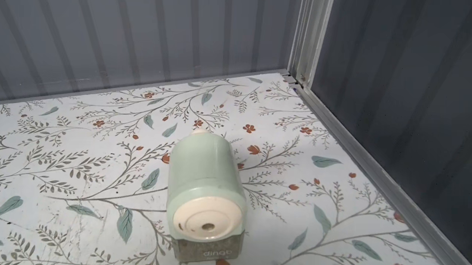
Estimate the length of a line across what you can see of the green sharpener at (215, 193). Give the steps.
Physical span ≈ 5.1 cm
Edges: (167, 198), (244, 191)
Apparent span = sqrt((244 - 167)^2 + (198 - 191)^2) = 77 px
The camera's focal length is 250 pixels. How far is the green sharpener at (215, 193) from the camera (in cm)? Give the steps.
Depth = focal length * physical span / apparent span = 250 * 5.1 / 77 = 16.6 cm
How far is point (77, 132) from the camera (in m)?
0.35
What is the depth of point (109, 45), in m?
0.42
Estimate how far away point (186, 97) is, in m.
0.41
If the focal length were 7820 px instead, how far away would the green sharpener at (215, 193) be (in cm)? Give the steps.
Depth = focal length * physical span / apparent span = 7820 * 5.1 / 77 = 517.9 cm
